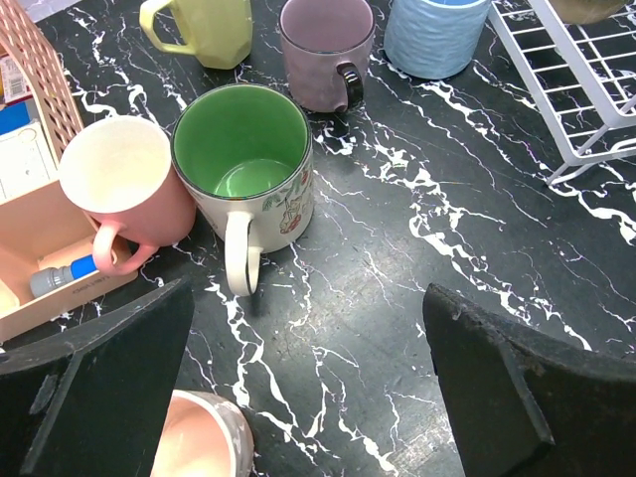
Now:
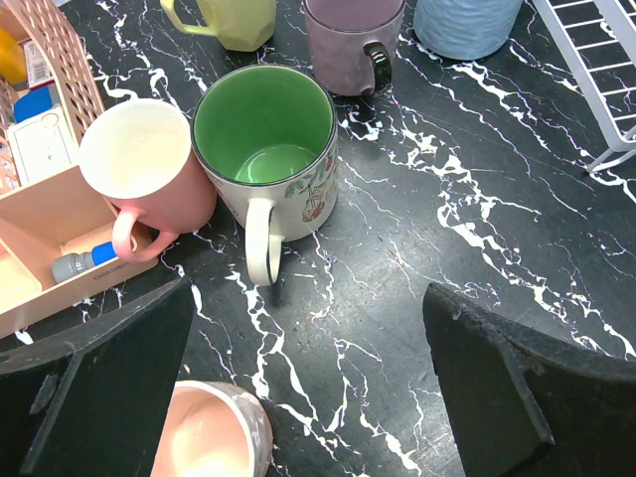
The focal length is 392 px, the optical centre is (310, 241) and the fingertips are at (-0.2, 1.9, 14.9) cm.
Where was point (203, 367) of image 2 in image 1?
[183, 378]
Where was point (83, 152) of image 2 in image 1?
[64, 167]
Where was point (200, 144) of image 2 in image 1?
[180, 159]
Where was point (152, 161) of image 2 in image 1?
[132, 176]
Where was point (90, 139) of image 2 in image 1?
[71, 154]
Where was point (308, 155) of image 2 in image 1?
[285, 169]
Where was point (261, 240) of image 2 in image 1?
[241, 252]
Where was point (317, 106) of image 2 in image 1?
[293, 123]
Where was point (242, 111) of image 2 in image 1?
[220, 127]
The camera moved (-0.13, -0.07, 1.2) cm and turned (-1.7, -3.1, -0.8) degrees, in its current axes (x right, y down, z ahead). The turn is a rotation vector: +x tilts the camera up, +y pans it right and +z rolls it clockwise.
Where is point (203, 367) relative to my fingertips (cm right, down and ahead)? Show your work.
Match in image 1: (183, 378)
Lens distortion: small
Corrected for the turn = (183, 378) rotated by (1.7, 3.1, 0.8) degrees = (205, 361)
Disparity in y = 361 - 367 = -6 px, too small to triangulate
Estimated depth ≈ 32.0 cm
Right of the camera ≈ -8.9 cm
Down from the camera ≈ 10.4 cm
Offset = (right, down, depth) - fingertips = (-8.9, 10.4, 32.0) - (-0.2, 1.9, 14.9) = (-8.7, 8.5, 17.1) cm
Would the fingertips close on that exact spot? no
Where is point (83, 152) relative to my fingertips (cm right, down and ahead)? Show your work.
Match in image 1: (64, 167)
Lens distortion: small
Corrected for the turn = (64, 167) rotated by (1.7, 3.1, 0.8) degrees = (92, 154)
Disparity in x = 92 - 83 = 9 px, too small to triangulate
Estimated depth ≈ 27.5 cm
Right of the camera ≈ -16.2 cm
Down from the camera ≈ -6.3 cm
Offset = (right, down, depth) - fingertips = (-16.2, -6.3, 27.5) - (-0.2, 1.9, 14.9) = (-16.0, -8.2, 12.6) cm
Would the fingertips close on that exact spot? no
